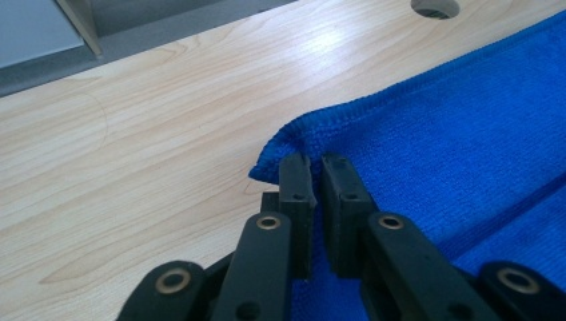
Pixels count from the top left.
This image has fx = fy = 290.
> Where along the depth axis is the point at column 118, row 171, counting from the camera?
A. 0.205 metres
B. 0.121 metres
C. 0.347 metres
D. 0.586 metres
A
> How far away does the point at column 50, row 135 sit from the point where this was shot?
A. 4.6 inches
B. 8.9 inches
B
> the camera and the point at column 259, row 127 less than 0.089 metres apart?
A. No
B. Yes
A
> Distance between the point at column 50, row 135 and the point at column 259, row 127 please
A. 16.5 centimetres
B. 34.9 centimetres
A
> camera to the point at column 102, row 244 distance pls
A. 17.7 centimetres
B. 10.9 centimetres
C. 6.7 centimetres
A
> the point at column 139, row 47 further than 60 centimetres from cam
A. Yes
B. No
A
